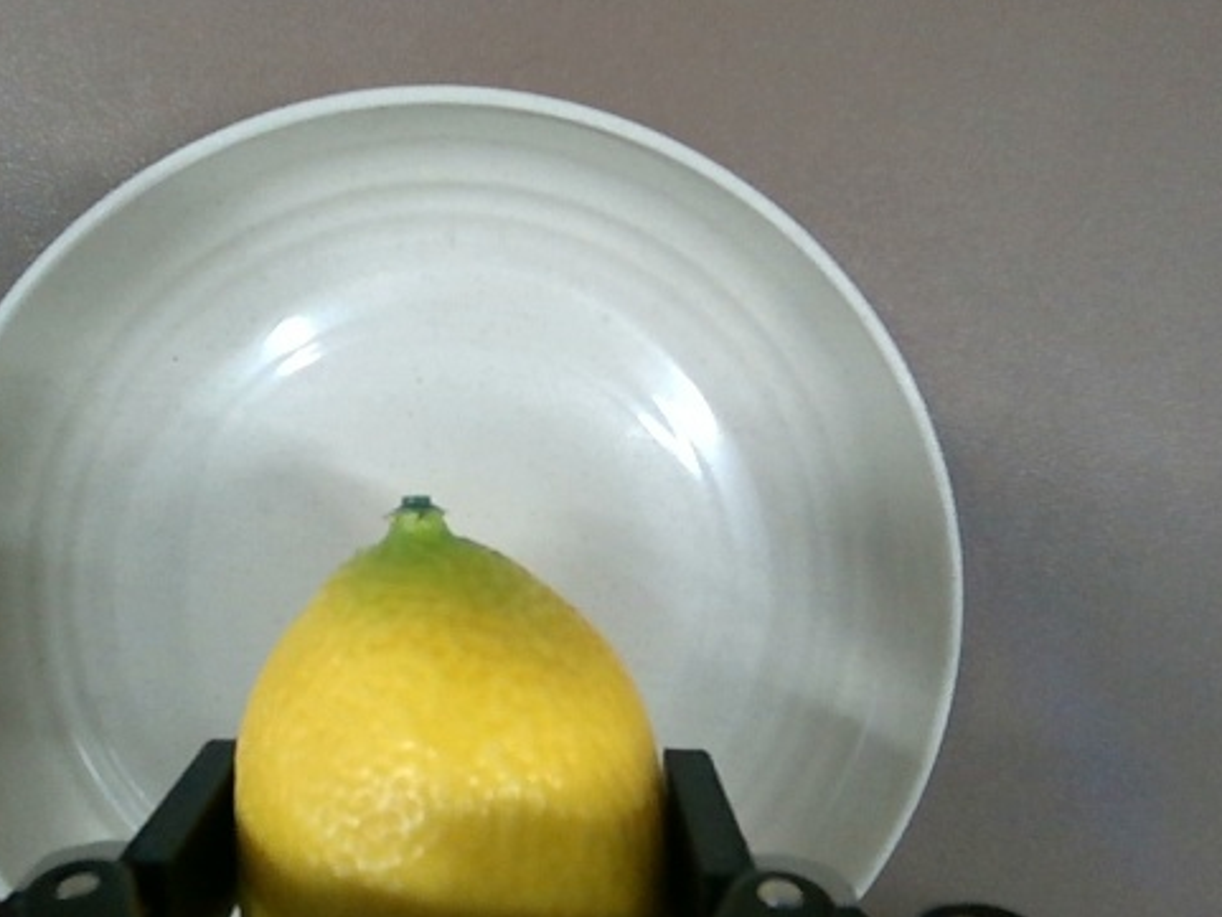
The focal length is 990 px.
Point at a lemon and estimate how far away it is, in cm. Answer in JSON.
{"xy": [450, 783], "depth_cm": 12.3}
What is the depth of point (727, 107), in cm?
19.6
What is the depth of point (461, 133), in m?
0.175
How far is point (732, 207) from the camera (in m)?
0.177
